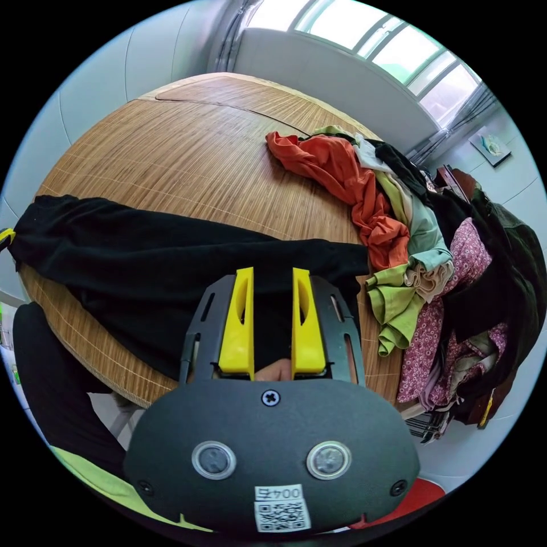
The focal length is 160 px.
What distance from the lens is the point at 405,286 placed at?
369 mm

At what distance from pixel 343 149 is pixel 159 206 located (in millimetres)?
533

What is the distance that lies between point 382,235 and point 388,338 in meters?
0.284

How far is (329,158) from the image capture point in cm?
39.4

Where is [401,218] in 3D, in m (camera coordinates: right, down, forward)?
(0.424, -0.203, 0.409)

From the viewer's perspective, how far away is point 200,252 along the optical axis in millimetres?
244

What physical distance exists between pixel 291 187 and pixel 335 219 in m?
0.158

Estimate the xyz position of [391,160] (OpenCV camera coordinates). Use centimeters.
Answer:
(41.0, -41.7, 37.7)

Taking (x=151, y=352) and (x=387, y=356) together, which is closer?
(x=151, y=352)

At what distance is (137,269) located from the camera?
21.2cm

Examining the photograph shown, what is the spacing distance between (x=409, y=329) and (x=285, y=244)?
40.1cm

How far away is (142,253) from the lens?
0.697 ft

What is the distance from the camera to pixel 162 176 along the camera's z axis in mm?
293

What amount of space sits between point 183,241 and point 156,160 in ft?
1.032

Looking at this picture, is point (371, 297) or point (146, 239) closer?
point (146, 239)

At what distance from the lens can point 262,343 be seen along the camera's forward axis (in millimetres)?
267

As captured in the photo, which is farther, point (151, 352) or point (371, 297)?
point (371, 297)

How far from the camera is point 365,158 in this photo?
0.388 meters

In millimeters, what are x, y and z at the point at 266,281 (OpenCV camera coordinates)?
(-16, 3, 282)

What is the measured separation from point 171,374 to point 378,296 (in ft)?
1.583

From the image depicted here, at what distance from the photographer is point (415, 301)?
36.7cm
